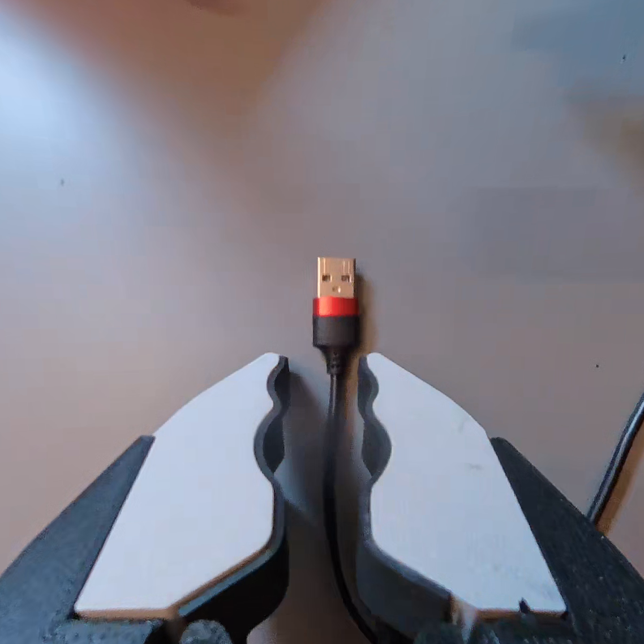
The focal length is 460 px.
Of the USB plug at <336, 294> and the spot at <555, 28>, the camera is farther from the spot at <555, 28>.
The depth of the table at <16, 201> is 159 millimetres.
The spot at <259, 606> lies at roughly 67 millimetres from the camera.
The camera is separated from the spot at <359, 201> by 158 millimetres.
